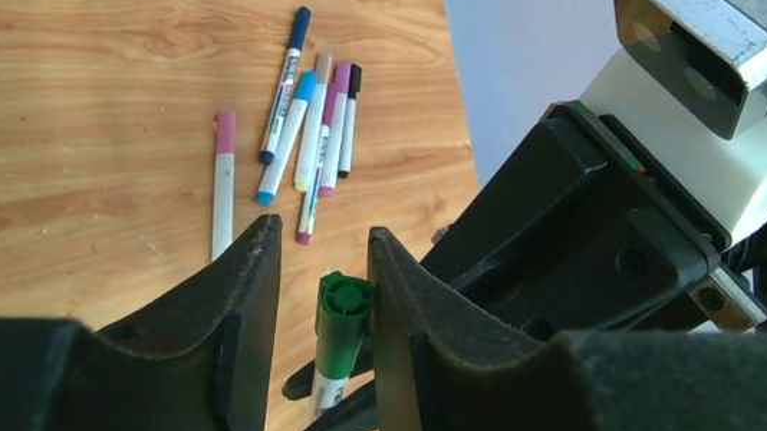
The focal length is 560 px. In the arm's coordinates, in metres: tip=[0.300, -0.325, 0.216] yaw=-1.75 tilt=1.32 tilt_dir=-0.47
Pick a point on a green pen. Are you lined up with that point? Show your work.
Green pen: at (346, 298)
Going straight down, the gripper lands at: (21, 280)
Offset right in the image ≈ -0.010 m (as if seen from straight overhead; perspective puts the point's pixel right of the landing spot)
Offset up in the image ≈ -0.017 m
Image right, in the arm's axes = (cos(yaw), sin(yaw)) = (cos(-1.75), sin(-1.75)) = (-0.178, -0.984)
Image up, in the arm's axes = (-sin(yaw), cos(yaw)) = (0.984, -0.178)
Move = offset right · image right + offset up · image up = -0.010 · (-0.178, -0.984) + (-0.017) · (0.984, -0.178) = (-0.015, 0.013) m
Goal = tip + move = (0.300, -0.325) + (-0.015, 0.013) = (0.285, -0.312) m
Length of the move = √((-0.015)² + 0.013²) = 0.01985 m
Lined up (within 0.02 m)? 0.01985 < 0.02, so yes
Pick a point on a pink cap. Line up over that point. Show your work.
Pink cap: at (227, 117)
Going straight down, the gripper lands at: (21, 280)
Offset right in the image ≈ 0.109 m
Offset up in the image ≈ 0.122 m
Image right, in the arm's axes = (cos(yaw), sin(yaw)) = (cos(-1.75), sin(-1.75)) = (-0.178, -0.984)
Image up, in the arm's axes = (-sin(yaw), cos(yaw)) = (0.984, -0.178)
Move = offset right · image right + offset up · image up = 0.109 · (-0.178, -0.984) + 0.122 · (0.984, -0.178) = (0.101, -0.129) m
Goal = tip + move = (0.300, -0.325) + (0.101, -0.129) = (0.401, -0.454) m
Length of the move = √(0.101² + (-0.129)²) = 0.164 m
Already lined up (within 0.02 m)? 0.164 ≥ 0.02, so no
